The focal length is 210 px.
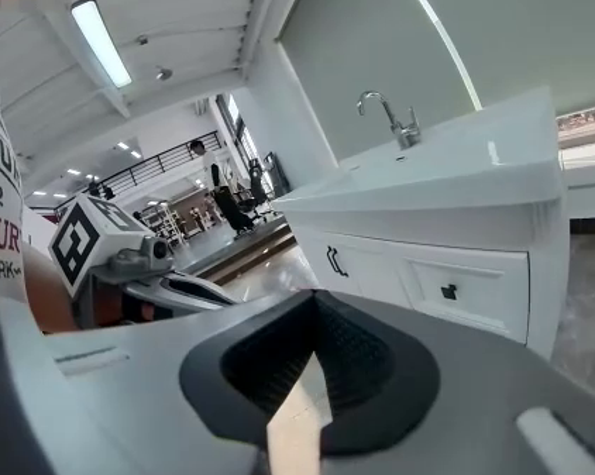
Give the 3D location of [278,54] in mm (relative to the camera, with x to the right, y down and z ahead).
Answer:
(-308, -2297, 2084)

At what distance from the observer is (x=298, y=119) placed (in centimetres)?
247.1

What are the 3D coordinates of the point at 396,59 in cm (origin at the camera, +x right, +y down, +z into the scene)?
(73.6, -130.4, 112.6)

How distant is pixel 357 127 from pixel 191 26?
2280mm

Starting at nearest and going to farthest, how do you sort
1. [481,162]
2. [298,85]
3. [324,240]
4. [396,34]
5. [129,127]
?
1. [481,162]
2. [324,240]
3. [396,34]
4. [298,85]
5. [129,127]

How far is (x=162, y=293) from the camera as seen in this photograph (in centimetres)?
16.6

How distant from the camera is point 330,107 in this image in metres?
2.06

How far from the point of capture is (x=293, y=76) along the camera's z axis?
2200 millimetres

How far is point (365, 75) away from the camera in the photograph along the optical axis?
1.44 m

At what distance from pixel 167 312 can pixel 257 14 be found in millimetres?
3023

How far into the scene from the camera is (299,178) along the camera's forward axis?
3387 millimetres

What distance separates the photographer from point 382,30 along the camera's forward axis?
1.03 meters

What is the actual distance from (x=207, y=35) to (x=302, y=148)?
1993mm

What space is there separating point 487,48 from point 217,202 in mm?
3641

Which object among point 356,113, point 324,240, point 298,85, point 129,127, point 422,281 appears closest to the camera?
point 422,281

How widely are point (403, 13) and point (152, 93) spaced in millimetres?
3441

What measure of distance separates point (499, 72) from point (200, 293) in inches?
63.97

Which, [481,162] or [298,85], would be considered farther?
[298,85]

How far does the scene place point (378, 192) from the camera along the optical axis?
368 mm

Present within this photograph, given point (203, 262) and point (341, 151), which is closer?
point (341, 151)

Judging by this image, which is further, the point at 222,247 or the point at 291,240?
the point at 222,247

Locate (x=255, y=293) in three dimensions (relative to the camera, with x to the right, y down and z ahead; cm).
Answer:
(-41.6, 56.9, 218.0)

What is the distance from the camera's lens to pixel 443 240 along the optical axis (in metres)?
0.34
